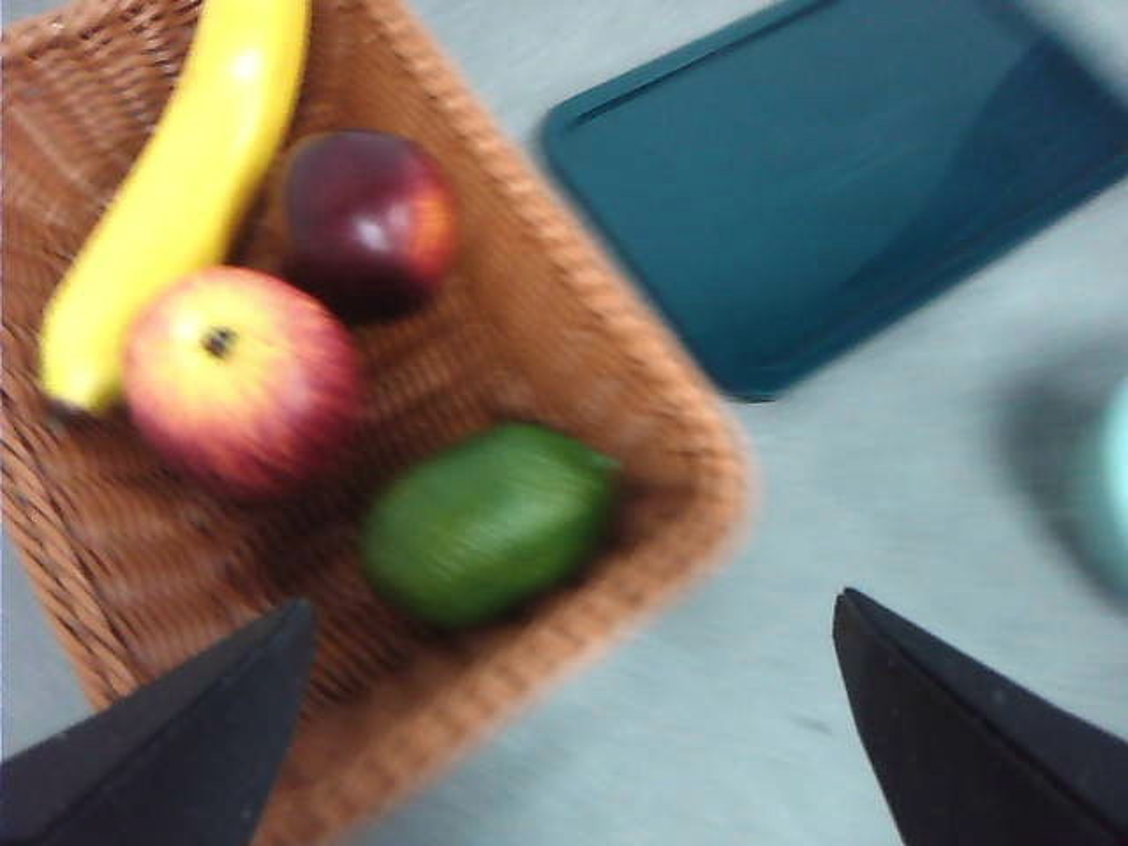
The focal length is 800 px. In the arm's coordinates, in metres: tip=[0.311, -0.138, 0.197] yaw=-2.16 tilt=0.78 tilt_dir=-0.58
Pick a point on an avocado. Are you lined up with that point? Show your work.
Avocado: pixel (485, 522)
Spot straight below the gripper: (585, 712)
Offset right in the image ≈ -0.029 m
Offset up in the image ≈ 0.049 m
Image right, in the arm's axes = (cos(yaw), sin(yaw)) = (cos(-2.16), sin(-2.16)) = (-0.556, -0.831)
Image up, in the arm's axes = (-sin(yaw), cos(yaw)) = (0.831, -0.556)
Move = offset right * image right + offset up * image up = -0.029 * (-0.556, -0.831) + 0.049 * (0.831, -0.556) = (0.057, -0.003) m
Goal = tip + move = (0.311, -0.138) + (0.057, -0.003) = (0.368, -0.141) m
Length of the move = sqrt(0.057^2 + (-0.003)^2) = 0.057 m
Lined up (within 0.02 m)? 0.057 >= 0.02, so no
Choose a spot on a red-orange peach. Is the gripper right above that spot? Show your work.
Red-orange peach: pixel (238, 374)
Spot straight below the gripper: (585, 712)
Offset right in the image ≈ -0.104 m
Offset up in the image ≈ 0.091 m
Image right, in the arm's axes = (cos(yaw), sin(yaw)) = (cos(-2.16), sin(-2.16)) = (-0.556, -0.831)
Image up, in the arm's axes = (-sin(yaw), cos(yaw)) = (0.831, -0.556)
Move = offset right * image right + offset up * image up = -0.104 * (-0.556, -0.831) + 0.091 * (0.831, -0.556) = (0.133, 0.036) m
Goal = tip + move = (0.311, -0.138) + (0.133, 0.036) = (0.444, -0.102) m
Length of the move = sqrt(0.133^2 + 0.036^2) = 0.138 m
Lined up (within 0.02 m)? 0.138 >= 0.02, so no
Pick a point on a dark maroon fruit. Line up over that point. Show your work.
Dark maroon fruit: pixel (367, 215)
Spot straight below the gripper: (585, 712)
Offset right in the image ≈ -0.074 m
Offset up in the image ≈ 0.157 m
Image right, in the arm's axes = (cos(yaw), sin(yaw)) = (cos(-2.16), sin(-2.16)) = (-0.556, -0.831)
Image up, in the arm's axes = (-sin(yaw), cos(yaw)) = (0.831, -0.556)
Move = offset right * image right + offset up * image up = -0.074 * (-0.556, -0.831) + 0.157 * (0.831, -0.556) = (0.172, -0.026) m
Goal = tip + move = (0.311, -0.138) + (0.172, -0.026) = (0.483, -0.164) m
Length of the move = sqrt(0.172^2 + (-0.026)^2) = 0.174 m
Lined up already (within 0.02 m)? 0.174 >= 0.02, so no
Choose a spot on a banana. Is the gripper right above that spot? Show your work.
Banana: pixel (178, 185)
Spot straight below the gripper: (585, 712)
Offset right in the image ≈ -0.147 m
Offset up in the image ≈ 0.179 m
Image right, in the arm's axes = (cos(yaw), sin(yaw)) = (cos(-2.16), sin(-2.16)) = (-0.556, -0.831)
Image up, in the arm's axes = (-sin(yaw), cos(yaw)) = (0.831, -0.556)
Move = offset right * image right + offset up * image up = -0.147 * (-0.556, -0.831) + 0.179 * (0.831, -0.556) = (0.230, 0.023) m
Goal = tip + move = (0.311, -0.138) + (0.230, 0.023) = (0.541, -0.115) m
Length of the move = sqrt(0.230^2 + 0.023^2) = 0.231 m
Lined up (within 0.02 m)? 0.231 >= 0.02, so no
